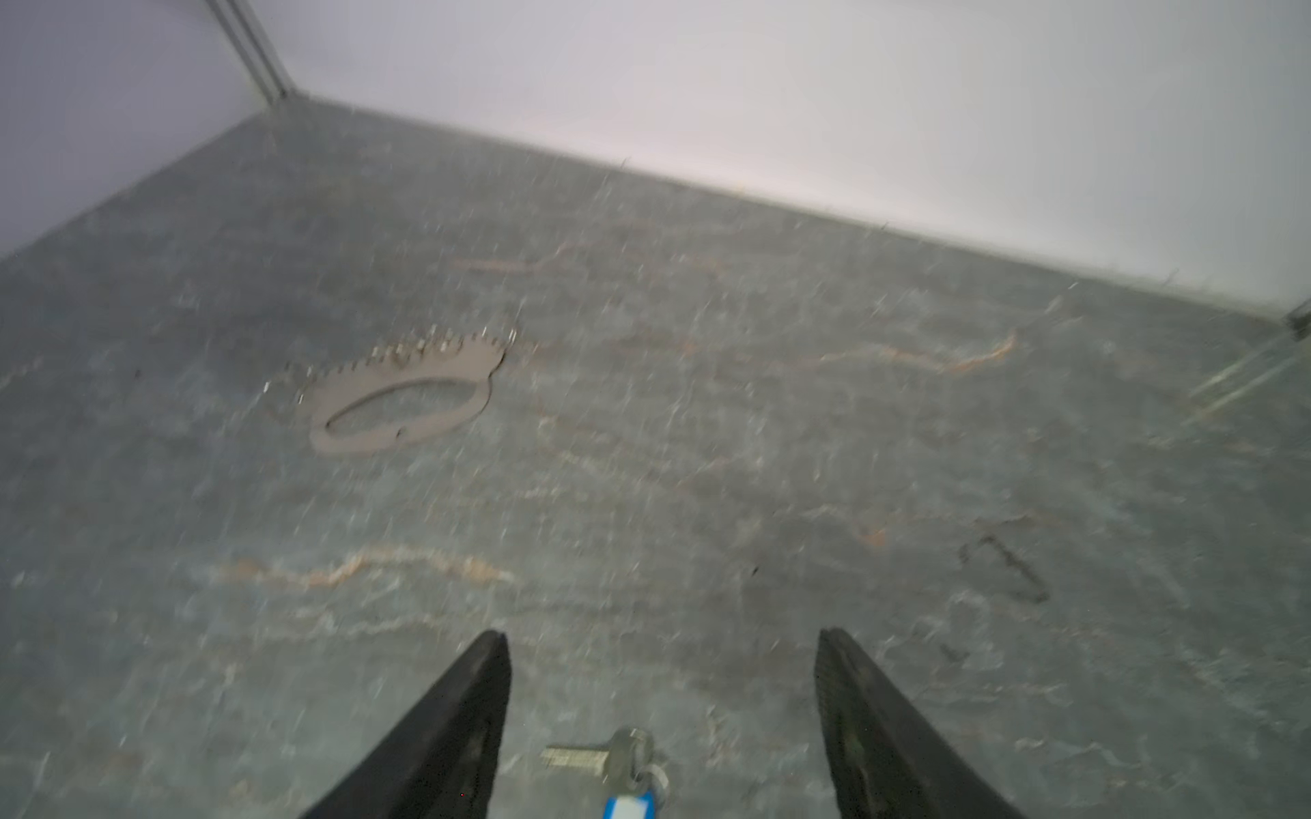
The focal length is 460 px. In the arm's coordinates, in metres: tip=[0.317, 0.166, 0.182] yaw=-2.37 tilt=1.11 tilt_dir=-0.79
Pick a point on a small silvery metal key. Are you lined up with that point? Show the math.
Small silvery metal key: at (635, 780)
Where the gripper would land if lowered vertically: (664, 720)
Error right in the picture ≈ -0.014 m
Error up in the picture ≈ -0.023 m
Picture right, in the arm's axes = (cos(yaw), sin(yaw)) = (cos(-2.37), sin(-2.37)) = (-0.717, -0.697)
Picture up, in the arm's axes = (-sin(yaw), cos(yaw)) = (0.697, -0.717)
Move = error right × picture right + error up × picture up = -0.014 × (-0.717, -0.697) + (-0.023) × (0.697, -0.717) = (-0.006, 0.026) m
Goal = tip + move = (0.317, 0.166) + (-0.006, 0.026) = (0.311, 0.192) m
Length of the move = √((-0.006)² + 0.026²) = 0.027 m
Lined up (within 0.02 m)? 0.027 ≥ 0.02, so no
